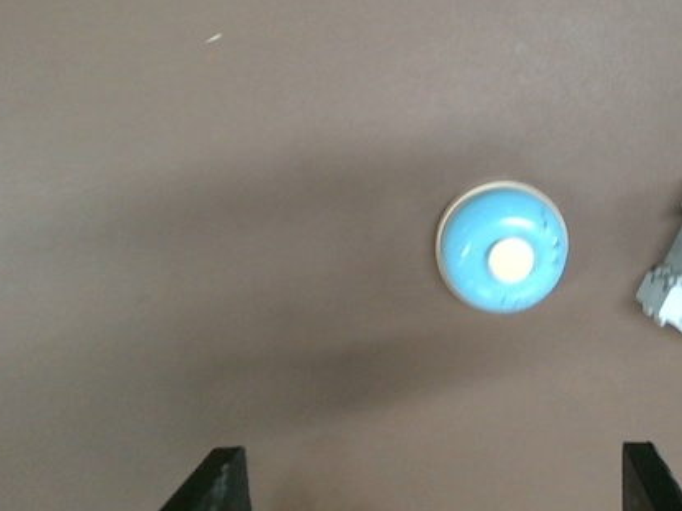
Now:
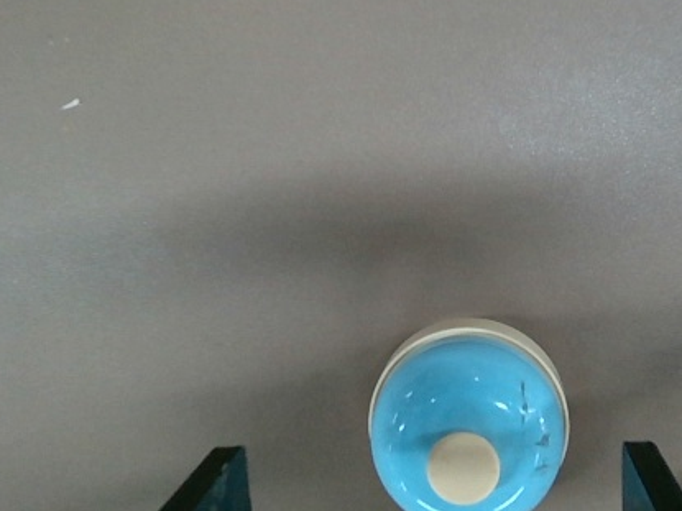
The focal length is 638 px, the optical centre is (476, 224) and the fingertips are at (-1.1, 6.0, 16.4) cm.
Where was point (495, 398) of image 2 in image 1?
[525, 218]
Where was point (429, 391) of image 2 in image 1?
[480, 222]
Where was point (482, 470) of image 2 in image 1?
[523, 259]
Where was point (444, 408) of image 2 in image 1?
[493, 228]
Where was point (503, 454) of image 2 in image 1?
[534, 249]
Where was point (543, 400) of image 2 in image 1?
[553, 221]
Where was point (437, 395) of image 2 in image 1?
[486, 223]
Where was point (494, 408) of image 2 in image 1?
[525, 224]
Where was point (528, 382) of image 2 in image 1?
[543, 210]
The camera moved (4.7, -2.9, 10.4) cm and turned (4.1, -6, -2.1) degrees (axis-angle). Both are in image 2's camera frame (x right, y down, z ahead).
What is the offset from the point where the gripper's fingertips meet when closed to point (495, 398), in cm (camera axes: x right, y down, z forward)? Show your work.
In image 1: (525, 218)
Lens distortion: small
Without the rotation = (525, 218) rotated by (-4.1, 6, 2.1) degrees = (593, 267)
Disparity in y = 267 - 398 = -131 px
Pixels from centre = 267 - 224 = 43 px
Depth = (focal length * move down - pixels from centre * move ahead) / disparity = (638 * (-2.9) - 43 * 10.4) / (-131) = (-1850.2 - 447.2) / (-131) = -2297.4 / (-131) = 17.5 cm
Right of the camera = (x - centre x) * depth / focal length = (495 - 476) * 17.5 / 638 = 0.5 cm
Down from the camera = (y - centre y) * depth / focal length = (398 - 224) * 17.5 / 638 = 4.8 cm
From the fingertips = (right, down, depth) - fingertips = (0.5, 4.8, 17.5) - (-1.1, 6.0, 16.4) = (1.6, -1.2, 1.1) cm
Between the fingers? maybe
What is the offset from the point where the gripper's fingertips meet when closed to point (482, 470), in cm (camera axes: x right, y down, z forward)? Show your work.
In image 1: (523, 259)
Lens distortion: small
Without the rotation = (523, 259) rotated by (-4.1, 6, 2.1) degrees = (589, 309)
Disparity in y = 309 - 470 = -161 px
Pixels from centre = 309 - 224 = 85 px
Depth = (focal length * move down - pixels from centre * move ahead) / disparity = (638 * (-2.9) - 85 * 10.4) / (-161) = (-1850.2 - 884) / (-161) = -2734.2 / (-161) = 17.0 cm
Right of the camera = (x - centre x) * depth / focal length = (482 - 476) * 17.0 / 638 = 0.2 cm
Down from the camera = (y - centre y) * depth / focal length = (470 - 224) * 17.0 / 638 = 6.6 cm
From the fingertips = (right, down, depth) - fingertips = (0.2, 6.6, 17.0) - (-1.1, 6.0, 16.4) = (1.3, 0.6, 0.6) cm
Between the fingers? maybe
